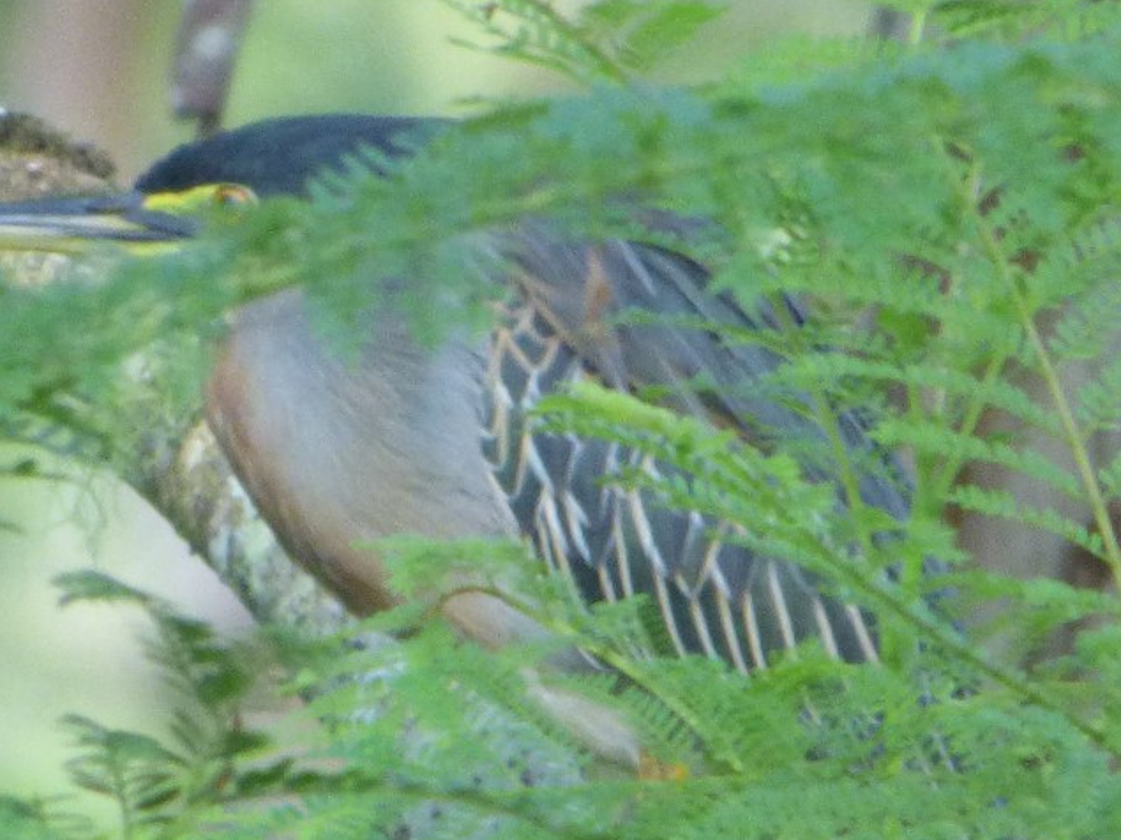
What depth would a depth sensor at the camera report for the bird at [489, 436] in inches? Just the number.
25.9

